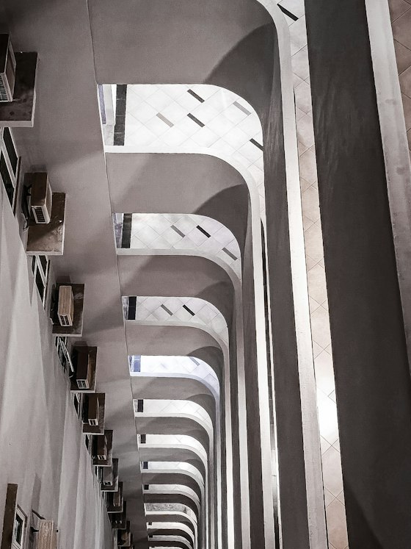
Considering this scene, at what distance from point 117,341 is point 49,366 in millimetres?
2806

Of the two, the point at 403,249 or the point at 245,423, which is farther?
the point at 245,423

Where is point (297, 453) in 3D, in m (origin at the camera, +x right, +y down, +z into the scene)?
(0.65, 1.27, 5.77)

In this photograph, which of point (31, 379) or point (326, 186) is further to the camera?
point (31, 379)

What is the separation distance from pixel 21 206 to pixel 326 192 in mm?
4405

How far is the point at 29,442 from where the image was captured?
8922 mm

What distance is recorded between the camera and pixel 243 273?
9.83 meters

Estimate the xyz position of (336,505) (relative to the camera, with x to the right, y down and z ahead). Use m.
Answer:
(1.01, 1.78, 6.34)

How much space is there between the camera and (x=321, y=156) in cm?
480

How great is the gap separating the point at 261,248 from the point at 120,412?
8.31m

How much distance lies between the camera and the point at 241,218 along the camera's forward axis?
33.6ft

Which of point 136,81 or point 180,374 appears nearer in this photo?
point 136,81

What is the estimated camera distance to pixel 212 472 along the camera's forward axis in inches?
738

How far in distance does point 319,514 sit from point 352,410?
1.59 meters

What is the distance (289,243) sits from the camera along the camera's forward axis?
19.2ft

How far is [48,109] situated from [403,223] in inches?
202

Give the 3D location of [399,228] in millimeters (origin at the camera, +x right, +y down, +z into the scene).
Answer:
(755, -181, 3170)

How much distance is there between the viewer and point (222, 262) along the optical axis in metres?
11.6

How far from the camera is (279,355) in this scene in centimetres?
663

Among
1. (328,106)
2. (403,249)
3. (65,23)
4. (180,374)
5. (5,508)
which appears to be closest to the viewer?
(403,249)

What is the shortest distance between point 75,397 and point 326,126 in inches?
368

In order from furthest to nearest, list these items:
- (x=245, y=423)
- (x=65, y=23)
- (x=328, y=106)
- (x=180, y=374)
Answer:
(x=180, y=374) → (x=245, y=423) → (x=65, y=23) → (x=328, y=106)

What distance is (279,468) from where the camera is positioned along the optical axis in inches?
272
